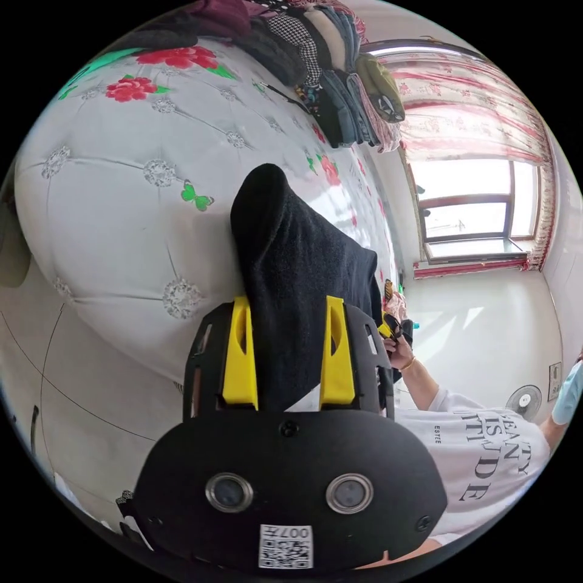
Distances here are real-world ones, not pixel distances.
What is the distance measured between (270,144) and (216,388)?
1.104 ft

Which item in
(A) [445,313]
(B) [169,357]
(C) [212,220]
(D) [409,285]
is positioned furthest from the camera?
(D) [409,285]

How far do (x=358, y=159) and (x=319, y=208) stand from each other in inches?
39.05

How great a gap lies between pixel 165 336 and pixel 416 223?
232.8 centimetres

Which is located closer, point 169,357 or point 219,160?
point 169,357

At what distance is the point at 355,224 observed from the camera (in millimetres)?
549

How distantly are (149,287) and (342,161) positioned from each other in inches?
30.19

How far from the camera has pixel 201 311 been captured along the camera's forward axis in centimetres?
13.2

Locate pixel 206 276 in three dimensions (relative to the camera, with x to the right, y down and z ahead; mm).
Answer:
(-77, -17, 137)

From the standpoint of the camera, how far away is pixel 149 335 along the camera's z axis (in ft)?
0.328

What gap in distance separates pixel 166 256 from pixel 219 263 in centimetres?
4.9

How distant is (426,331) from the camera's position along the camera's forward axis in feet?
5.552

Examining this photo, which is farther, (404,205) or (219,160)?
(404,205)

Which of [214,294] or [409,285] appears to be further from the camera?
[409,285]

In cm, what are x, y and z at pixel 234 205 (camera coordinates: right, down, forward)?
(-5.7, -8.7, 14.5)

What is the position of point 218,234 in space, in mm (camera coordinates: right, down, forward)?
(-73, -60, 150)

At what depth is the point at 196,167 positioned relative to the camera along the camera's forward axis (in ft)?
0.418

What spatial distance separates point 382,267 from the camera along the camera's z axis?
0.933 metres

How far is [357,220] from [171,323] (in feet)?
2.134

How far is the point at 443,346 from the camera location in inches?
57.33

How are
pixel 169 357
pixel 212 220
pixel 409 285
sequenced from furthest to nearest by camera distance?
pixel 409 285
pixel 212 220
pixel 169 357

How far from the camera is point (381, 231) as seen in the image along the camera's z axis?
3.425ft

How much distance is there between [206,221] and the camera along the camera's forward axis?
14.0cm
